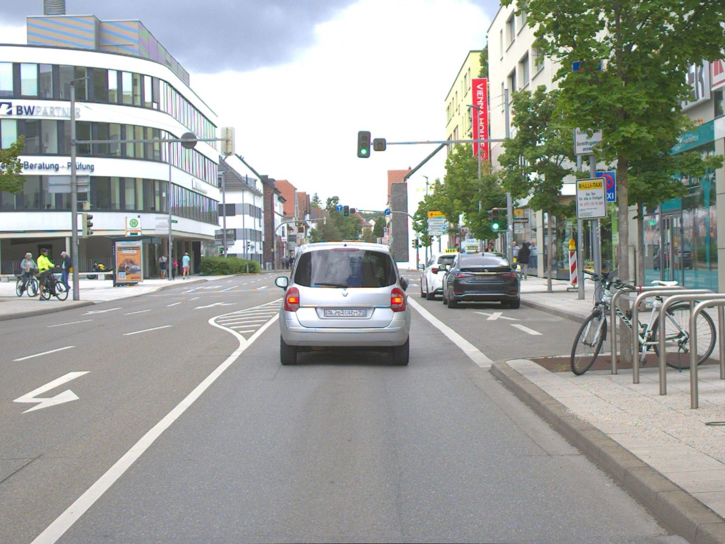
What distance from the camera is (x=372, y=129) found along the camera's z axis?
59823 mm

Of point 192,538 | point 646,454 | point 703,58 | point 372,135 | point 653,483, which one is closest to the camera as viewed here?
point 192,538

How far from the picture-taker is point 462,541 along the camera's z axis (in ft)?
26.6

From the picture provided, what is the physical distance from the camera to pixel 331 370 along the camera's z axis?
1907 cm

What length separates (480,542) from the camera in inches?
323

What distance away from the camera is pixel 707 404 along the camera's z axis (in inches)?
499

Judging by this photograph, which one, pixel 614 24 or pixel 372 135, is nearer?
pixel 614 24

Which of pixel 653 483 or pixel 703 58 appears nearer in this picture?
pixel 653 483

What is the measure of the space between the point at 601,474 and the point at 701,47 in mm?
8086

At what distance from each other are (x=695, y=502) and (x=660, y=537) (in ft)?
1.24

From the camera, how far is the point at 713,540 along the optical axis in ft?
25.0

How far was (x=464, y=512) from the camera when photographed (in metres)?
9.09

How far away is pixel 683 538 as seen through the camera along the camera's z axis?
820cm

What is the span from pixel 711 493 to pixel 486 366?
11026 mm

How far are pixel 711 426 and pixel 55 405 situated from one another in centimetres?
647

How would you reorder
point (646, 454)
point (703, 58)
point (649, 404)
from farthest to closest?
point (703, 58) > point (649, 404) > point (646, 454)

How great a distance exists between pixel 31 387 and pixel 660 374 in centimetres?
691

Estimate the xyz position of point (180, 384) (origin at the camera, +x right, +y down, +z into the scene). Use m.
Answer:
(-1.99, 1.22, 17.03)

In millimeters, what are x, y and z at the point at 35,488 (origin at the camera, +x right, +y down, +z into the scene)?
(-2038, 1337, 9687)

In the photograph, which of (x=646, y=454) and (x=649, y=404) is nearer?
(x=646, y=454)

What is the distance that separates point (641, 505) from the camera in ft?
30.2

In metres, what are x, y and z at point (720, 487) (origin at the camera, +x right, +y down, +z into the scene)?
(2.08, 1.24, 9.01)

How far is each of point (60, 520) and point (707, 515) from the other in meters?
3.51
